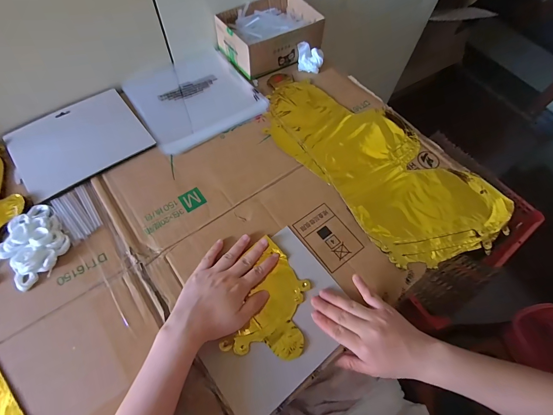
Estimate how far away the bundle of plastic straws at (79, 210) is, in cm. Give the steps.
Edges: (66, 192), (89, 235)
Actual size ≈ 7.0 cm
Size in pixels = √((89 - 66)² + (235 - 192)²) = 49 px
Focal length ≈ 290 px
Depth = focal length · actual size / size in pixels = 290 · 7.0 / 49 = 41.4 cm
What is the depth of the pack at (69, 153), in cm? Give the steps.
Edges: (14, 173), (133, 112)
Actual size ≈ 22.2 cm
Size in pixels = √((133 - 14)² + (173 - 112)²) = 134 px
Depth = focal length · actual size / size in pixels = 290 · 22.2 / 134 = 48.0 cm
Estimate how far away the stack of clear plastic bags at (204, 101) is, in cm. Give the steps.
Edges: (144, 122), (241, 74)
Actual size ≈ 20.4 cm
Size in pixels = √((241 - 144)² + (122 - 74)²) = 108 px
Depth = focal length · actual size / size in pixels = 290 · 20.4 / 108 = 54.8 cm
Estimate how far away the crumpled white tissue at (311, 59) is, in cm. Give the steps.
Edges: (307, 42), (307, 72)
Actual size ≈ 6.1 cm
Size in pixels = 72 - 42 = 30 px
Depth = focal length · actual size / size in pixels = 290 · 6.1 / 30 = 59.0 cm
